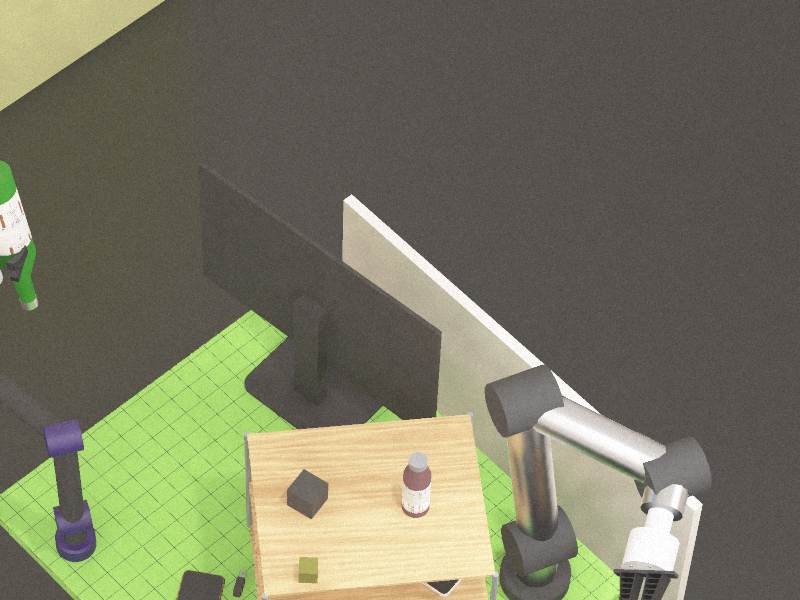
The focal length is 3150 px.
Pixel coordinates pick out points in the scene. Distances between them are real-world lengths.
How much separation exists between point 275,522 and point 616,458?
1.827ft

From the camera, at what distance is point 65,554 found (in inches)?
210.01

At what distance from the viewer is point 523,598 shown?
5.298 m

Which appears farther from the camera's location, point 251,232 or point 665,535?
point 251,232

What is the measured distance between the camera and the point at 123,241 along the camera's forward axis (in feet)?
22.319

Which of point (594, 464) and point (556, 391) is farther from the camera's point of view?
point (594, 464)

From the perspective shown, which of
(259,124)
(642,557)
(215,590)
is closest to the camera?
(642,557)

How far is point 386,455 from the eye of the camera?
5.145 metres

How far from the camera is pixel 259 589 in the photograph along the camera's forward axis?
5.325 m

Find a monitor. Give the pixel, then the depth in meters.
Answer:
(320, 316), 5.314 meters

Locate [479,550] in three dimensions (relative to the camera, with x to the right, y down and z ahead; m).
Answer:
(0.127, 0.401, 5.048)

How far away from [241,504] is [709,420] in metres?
1.478

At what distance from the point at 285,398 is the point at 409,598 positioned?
54.0cm

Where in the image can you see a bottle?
[416, 486]

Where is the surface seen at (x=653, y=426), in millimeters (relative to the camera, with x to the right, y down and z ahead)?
(528, 263, 6567)

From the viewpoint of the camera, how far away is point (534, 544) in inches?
204.70

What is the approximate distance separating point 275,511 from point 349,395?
0.511m

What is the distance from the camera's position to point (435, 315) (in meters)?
5.651

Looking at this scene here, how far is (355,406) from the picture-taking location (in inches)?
217.88
